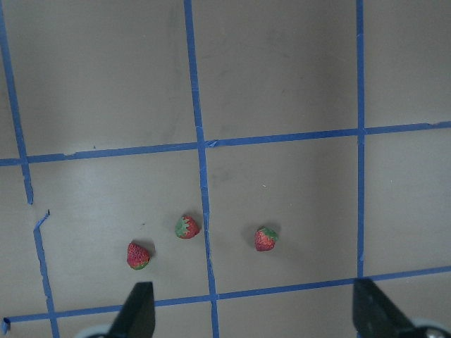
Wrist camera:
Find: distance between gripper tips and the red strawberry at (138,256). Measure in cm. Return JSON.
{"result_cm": 33.2}

